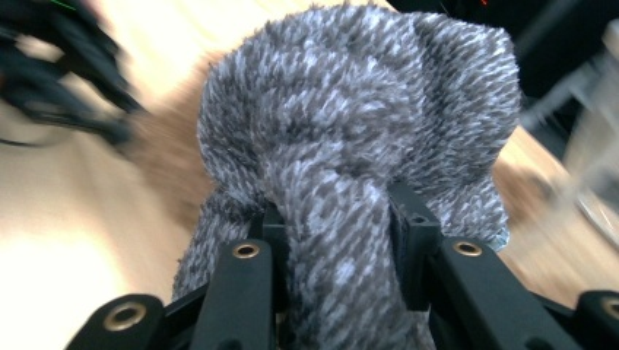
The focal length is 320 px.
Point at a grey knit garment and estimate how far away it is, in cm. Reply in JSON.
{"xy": [365, 124], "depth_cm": 8.3}
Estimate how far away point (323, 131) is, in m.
0.083
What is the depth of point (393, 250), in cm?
7.9
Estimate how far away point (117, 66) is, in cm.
19.5
